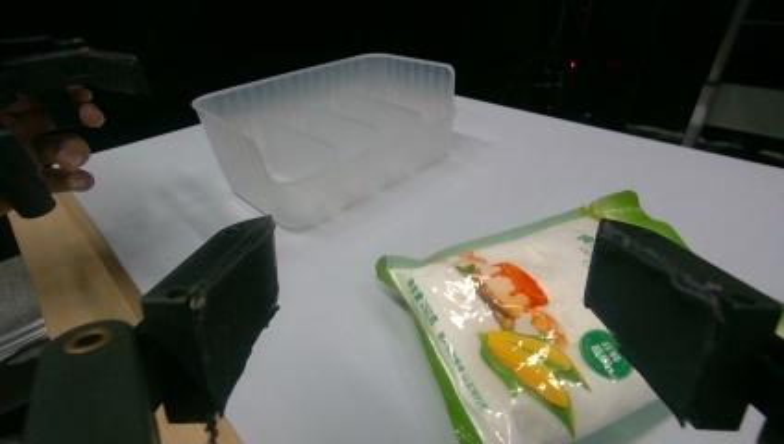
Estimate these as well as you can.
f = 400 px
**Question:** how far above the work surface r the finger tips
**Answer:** I'd estimate 127 mm.

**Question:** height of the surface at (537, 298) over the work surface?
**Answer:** It's 33 mm up.

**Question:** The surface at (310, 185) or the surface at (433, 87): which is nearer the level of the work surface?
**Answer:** The surface at (310, 185) is lower.

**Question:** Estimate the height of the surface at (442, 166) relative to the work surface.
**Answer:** It's 0 mm up.

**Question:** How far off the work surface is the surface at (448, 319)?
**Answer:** It's 27 mm up.

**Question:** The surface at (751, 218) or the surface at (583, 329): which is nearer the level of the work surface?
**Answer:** It's the surface at (751, 218).

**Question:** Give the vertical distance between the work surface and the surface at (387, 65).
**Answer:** It's 81 mm up.

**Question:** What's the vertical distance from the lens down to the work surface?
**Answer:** The camera is at 196 mm.

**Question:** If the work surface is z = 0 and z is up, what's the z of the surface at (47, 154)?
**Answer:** It's 93 mm up.

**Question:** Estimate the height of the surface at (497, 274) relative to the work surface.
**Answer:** It's 33 mm up.

